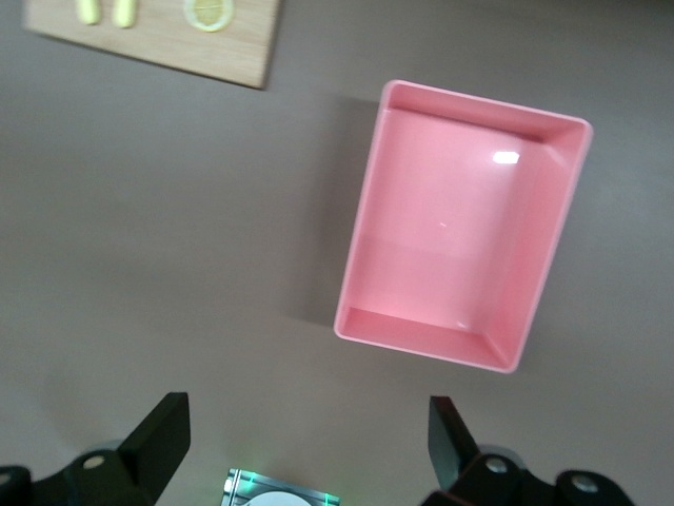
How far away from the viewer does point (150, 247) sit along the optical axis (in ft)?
2.050

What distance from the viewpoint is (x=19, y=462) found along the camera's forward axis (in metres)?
0.713

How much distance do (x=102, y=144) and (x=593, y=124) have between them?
2.305 feet

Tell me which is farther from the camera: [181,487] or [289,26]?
[181,487]

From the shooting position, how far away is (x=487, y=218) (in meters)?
0.589

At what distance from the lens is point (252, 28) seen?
0.549m

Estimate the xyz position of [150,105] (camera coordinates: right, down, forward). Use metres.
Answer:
(-0.274, -0.215, 0.584)

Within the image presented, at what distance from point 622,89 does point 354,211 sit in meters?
0.400

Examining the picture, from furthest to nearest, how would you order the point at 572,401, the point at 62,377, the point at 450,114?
the point at 62,377
the point at 572,401
the point at 450,114

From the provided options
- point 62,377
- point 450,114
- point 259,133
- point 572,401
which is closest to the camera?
point 450,114

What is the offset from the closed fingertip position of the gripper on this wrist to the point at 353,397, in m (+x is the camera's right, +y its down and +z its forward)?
(0.033, 0.170, 0.491)

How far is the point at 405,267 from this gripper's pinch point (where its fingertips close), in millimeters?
461

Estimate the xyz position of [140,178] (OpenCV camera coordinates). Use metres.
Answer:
(-0.297, -0.113, 0.605)

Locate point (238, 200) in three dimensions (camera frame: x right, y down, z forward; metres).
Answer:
(-0.150, -0.080, 0.604)

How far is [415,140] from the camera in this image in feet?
1.882

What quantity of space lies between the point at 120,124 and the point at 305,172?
28.1cm

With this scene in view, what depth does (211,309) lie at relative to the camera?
0.639 meters

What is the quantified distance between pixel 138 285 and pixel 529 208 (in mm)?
599

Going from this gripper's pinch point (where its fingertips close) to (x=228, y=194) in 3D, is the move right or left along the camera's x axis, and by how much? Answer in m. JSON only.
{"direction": "left", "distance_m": 0.154}

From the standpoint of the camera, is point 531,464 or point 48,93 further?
point 531,464

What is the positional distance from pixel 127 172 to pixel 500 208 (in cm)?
55.1

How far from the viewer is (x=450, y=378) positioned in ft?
2.097

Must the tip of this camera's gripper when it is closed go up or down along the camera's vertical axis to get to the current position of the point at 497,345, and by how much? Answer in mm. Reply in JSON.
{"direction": "down", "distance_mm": 68}

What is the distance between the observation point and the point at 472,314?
617 mm

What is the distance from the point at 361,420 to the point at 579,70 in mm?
604

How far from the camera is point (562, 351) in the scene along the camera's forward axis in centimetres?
62.1

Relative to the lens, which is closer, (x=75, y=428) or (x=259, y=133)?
(x=259, y=133)
